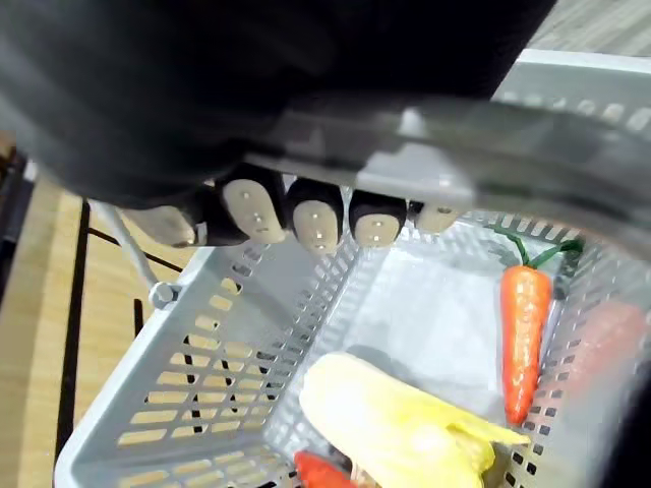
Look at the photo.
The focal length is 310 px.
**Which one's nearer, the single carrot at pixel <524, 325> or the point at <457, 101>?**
the point at <457, 101>

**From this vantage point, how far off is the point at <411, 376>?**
29 cm

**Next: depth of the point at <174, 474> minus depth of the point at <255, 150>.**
14 cm

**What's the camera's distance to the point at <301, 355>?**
31 cm

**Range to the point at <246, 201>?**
8 cm

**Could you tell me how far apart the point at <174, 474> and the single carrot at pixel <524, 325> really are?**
28 cm

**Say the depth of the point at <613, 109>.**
15 cm

